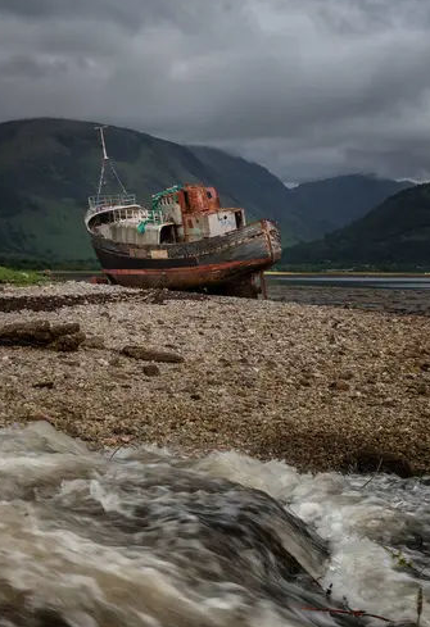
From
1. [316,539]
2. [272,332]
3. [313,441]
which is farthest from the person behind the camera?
[272,332]

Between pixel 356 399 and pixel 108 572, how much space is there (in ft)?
28.2

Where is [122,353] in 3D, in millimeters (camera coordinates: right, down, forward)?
(-1907, 823, 14552)

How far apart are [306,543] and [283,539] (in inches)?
13.6

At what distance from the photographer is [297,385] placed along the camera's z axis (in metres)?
13.0

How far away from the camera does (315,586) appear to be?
505 cm

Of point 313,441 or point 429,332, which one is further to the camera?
point 429,332

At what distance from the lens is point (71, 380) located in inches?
477

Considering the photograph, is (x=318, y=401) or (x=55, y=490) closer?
(x=55, y=490)

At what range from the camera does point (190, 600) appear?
4.02 metres

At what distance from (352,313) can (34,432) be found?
20.2m

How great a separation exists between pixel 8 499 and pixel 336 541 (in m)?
2.87

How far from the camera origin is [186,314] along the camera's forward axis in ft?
72.6

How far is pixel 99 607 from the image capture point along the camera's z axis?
12.3 feet

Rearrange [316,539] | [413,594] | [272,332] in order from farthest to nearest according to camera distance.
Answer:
[272,332] > [316,539] > [413,594]

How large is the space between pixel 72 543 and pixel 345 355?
1195 centimetres

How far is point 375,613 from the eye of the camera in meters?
4.76

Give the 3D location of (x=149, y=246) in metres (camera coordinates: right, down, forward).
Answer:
(-4.11, -4.19, 44.37)

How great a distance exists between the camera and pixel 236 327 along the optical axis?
63.9 feet

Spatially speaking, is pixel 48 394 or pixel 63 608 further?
pixel 48 394

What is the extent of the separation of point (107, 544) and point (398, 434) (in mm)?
6605

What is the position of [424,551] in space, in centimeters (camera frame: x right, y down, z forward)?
(179, 205, 597)

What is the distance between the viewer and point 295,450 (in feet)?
30.7
